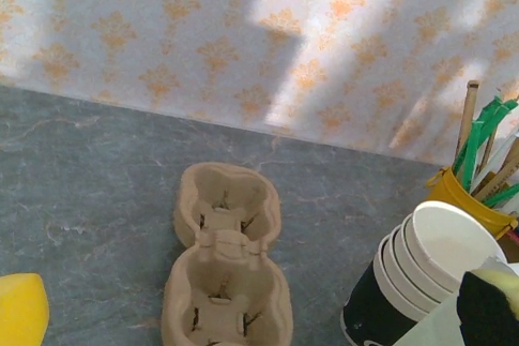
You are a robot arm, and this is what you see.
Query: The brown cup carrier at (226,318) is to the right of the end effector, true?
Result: No
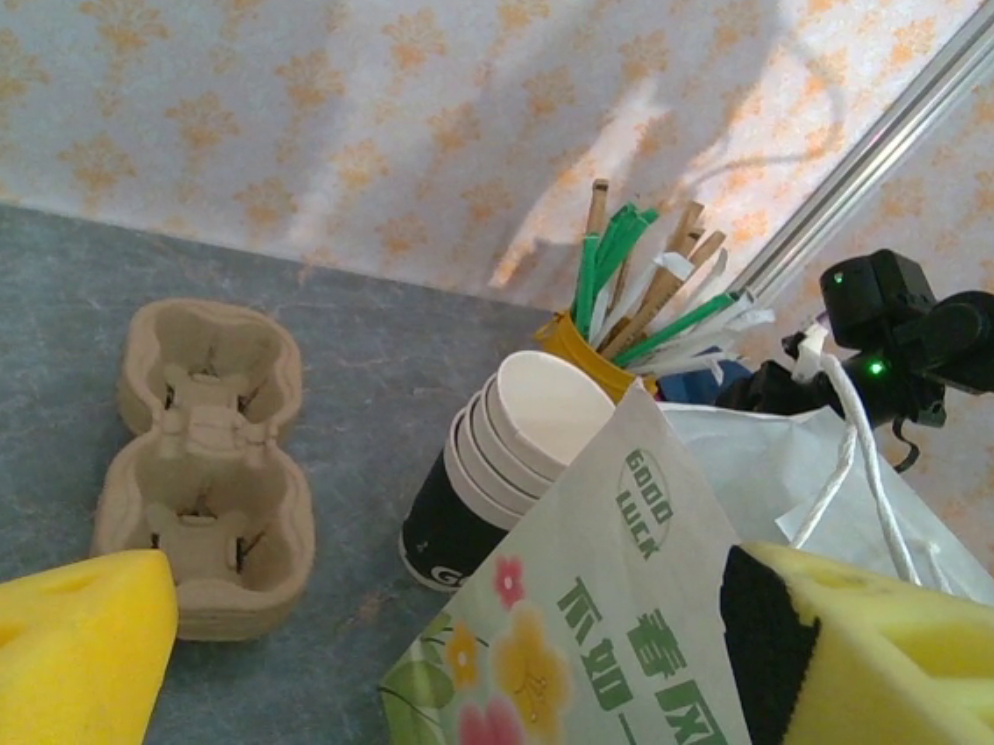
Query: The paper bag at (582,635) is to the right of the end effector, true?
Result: Yes
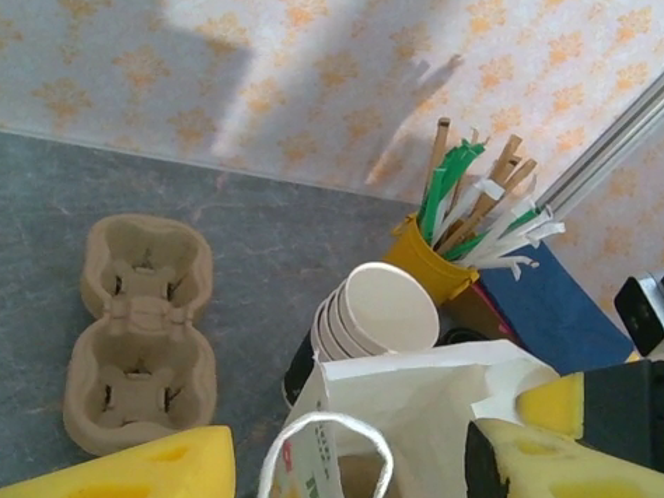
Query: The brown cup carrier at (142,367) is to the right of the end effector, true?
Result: No
